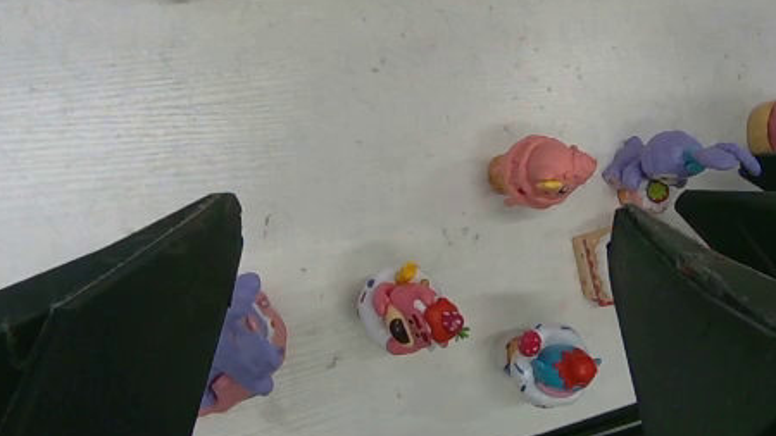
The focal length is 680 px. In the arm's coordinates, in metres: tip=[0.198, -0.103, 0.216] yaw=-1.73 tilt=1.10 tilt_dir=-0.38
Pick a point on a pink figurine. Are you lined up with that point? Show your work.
Pink figurine: at (542, 171)
Spot straight below the gripper: (276, 232)
Offset right in the picture: about 0.116 m
Offset up in the picture: about 0.031 m
Picture right, in the arm's axes = (cos(yaw), sin(yaw)) = (cos(-1.73), sin(-1.73)) = (-0.159, -0.987)
Picture up, in the arm's axes = (-sin(yaw), cos(yaw)) = (0.987, -0.159)
Move = offset right * picture right + offset up * picture up = 0.116 * (-0.159, -0.987) + 0.031 * (0.987, -0.159) = (0.012, -0.119) m
Target = tip + move = (0.198, -0.103) + (0.012, -0.119) = (0.210, -0.222) m
Length of the move = sqrt(0.012^2 + (-0.119)^2) = 0.120 m
Lined up (within 0.02 m)? 0.120 >= 0.02, so no
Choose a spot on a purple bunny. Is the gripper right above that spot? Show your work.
Purple bunny: at (673, 155)
Spot straight below the gripper: (276, 232)
Offset right in the picture: about 0.208 m
Offset up in the picture: about 0.046 m
Picture right, in the arm's axes = (cos(yaw), sin(yaw)) = (cos(-1.73), sin(-1.73)) = (-0.159, -0.987)
Picture up, in the arm's axes = (-sin(yaw), cos(yaw)) = (0.987, -0.159)
Move = offset right * picture right + offset up * picture up = 0.208 * (-0.159, -0.987) + 0.046 * (0.987, -0.159) = (0.012, -0.213) m
Target = tip + move = (0.198, -0.103) + (0.012, -0.213) = (0.210, -0.316) m
Length of the move = sqrt(0.012^2 + (-0.213)^2) = 0.213 m
Lined up (within 0.02 m)? 0.213 >= 0.02, so no
